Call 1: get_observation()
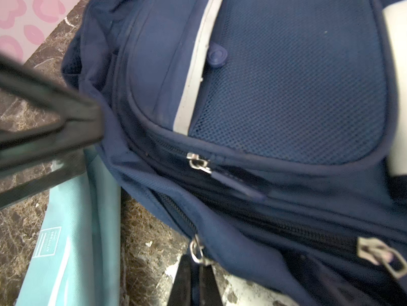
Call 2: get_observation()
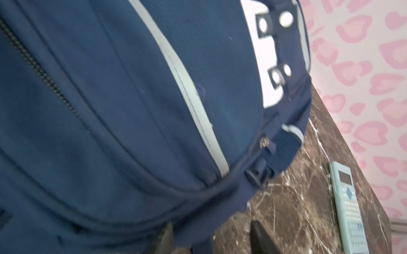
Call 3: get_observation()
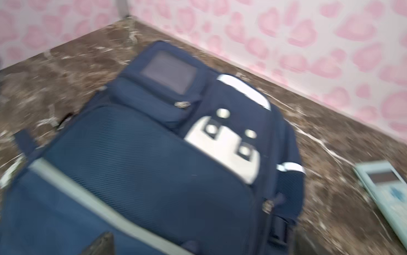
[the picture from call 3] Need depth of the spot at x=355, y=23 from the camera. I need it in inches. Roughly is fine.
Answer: 15
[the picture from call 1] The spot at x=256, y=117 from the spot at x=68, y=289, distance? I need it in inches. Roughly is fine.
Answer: 7
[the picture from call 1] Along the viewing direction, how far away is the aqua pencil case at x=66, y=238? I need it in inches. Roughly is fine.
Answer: 5
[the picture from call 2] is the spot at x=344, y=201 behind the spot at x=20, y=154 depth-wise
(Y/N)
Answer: Y
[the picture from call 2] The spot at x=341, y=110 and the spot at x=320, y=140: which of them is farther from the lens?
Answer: spot at x=341, y=110
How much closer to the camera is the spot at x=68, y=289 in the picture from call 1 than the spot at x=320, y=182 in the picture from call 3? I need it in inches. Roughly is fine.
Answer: 9
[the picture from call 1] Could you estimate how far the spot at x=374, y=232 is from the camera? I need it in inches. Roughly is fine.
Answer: 4
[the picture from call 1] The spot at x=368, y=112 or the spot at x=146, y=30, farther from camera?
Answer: spot at x=146, y=30
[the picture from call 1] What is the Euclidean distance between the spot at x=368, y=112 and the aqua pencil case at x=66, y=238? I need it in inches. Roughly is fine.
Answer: 8
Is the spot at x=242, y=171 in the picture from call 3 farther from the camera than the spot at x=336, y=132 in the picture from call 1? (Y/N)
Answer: Y
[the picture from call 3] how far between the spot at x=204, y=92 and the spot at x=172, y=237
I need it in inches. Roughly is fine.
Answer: 8
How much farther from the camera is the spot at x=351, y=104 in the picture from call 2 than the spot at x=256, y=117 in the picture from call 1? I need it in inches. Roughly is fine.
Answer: 14
